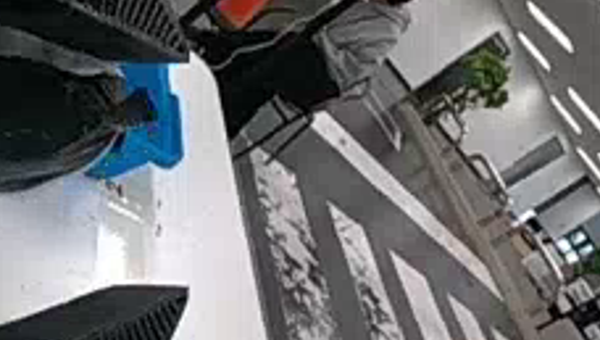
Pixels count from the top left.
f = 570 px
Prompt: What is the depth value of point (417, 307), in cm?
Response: 369.8 cm.

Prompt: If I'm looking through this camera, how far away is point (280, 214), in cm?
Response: About 282.1 cm from the camera.

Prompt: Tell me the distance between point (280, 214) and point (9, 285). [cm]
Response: 241.8 cm

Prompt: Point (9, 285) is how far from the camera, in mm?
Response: Its depth is about 410 mm.

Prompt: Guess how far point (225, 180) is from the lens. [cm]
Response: The camera is 75.8 cm from point (225, 180).

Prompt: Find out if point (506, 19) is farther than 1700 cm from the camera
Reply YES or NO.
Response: NO

